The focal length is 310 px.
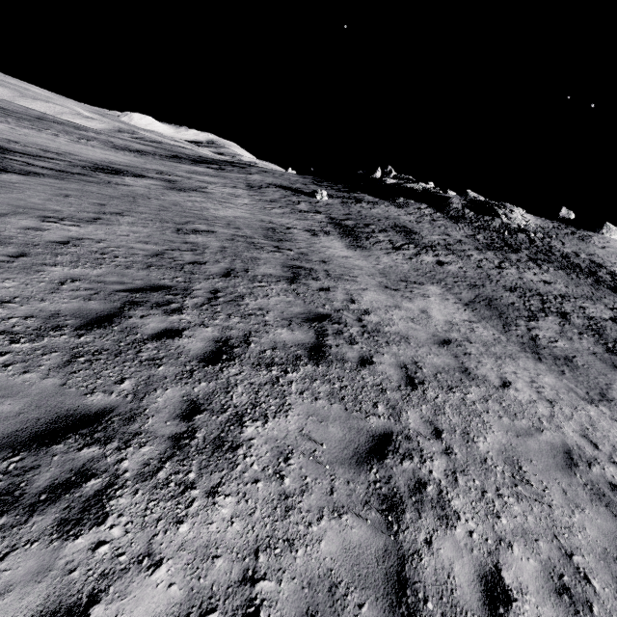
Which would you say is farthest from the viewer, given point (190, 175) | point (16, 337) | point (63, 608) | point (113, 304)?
point (190, 175)

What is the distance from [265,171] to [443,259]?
4175 cm

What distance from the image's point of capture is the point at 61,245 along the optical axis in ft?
25.6

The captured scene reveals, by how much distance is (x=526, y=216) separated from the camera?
155 feet

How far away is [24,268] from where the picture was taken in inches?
249

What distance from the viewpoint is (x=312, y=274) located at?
11.7 m

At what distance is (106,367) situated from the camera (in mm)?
4566

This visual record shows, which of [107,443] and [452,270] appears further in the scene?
[452,270]

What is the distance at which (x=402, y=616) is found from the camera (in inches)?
115

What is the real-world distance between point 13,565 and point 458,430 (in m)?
6.01

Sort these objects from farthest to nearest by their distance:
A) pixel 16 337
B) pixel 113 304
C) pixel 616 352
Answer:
1. pixel 616 352
2. pixel 113 304
3. pixel 16 337

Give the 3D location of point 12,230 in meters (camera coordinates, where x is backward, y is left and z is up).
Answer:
(-7.68, 7.38, 1.93)

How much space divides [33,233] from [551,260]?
3702 cm

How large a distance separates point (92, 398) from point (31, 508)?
55.8 inches

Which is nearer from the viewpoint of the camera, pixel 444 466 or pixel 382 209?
pixel 444 466

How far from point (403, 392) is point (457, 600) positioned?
3.32 meters

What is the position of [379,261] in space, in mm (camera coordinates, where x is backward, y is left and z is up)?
(-17406, -3998, 2638)

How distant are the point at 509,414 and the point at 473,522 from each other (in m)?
3.45

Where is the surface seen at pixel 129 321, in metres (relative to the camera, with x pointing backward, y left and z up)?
(-5.75, 3.33, -0.24)

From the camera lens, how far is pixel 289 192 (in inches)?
1364

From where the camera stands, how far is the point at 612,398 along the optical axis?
944 cm

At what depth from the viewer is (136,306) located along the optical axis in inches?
247

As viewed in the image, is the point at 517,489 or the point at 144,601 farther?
the point at 517,489
